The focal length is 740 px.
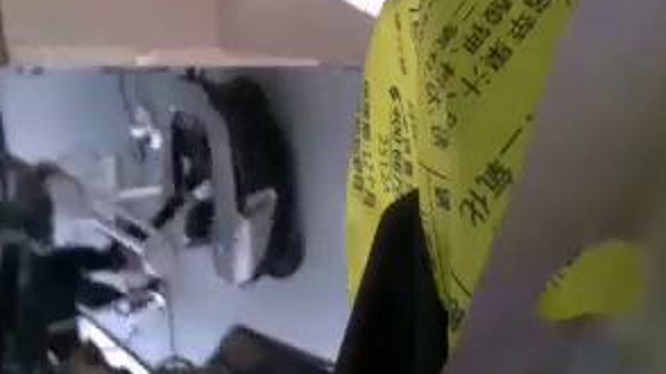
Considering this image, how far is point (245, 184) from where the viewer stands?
217.0 cm

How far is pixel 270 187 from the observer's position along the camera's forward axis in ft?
7.199

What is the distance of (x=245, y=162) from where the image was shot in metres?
2.175

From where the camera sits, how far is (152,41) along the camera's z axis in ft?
2.953

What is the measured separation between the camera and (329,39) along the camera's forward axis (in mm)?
746

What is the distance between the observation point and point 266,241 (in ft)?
7.255
